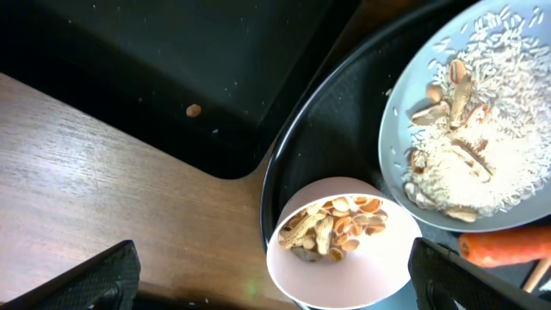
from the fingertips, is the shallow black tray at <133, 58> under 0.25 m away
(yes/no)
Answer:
Yes.
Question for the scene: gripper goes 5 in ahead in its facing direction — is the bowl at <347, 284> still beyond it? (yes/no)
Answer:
No.
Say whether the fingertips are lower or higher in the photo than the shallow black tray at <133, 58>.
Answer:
Lower.
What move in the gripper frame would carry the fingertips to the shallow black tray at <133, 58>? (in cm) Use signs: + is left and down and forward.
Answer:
[10.4, -4.6, 14.4]
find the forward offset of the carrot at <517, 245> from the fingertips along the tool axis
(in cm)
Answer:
11.0
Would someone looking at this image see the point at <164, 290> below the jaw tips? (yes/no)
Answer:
Yes.
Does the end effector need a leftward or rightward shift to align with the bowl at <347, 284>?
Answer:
right
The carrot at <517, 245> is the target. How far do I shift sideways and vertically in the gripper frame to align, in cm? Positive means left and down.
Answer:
[-21.1, 10.4]
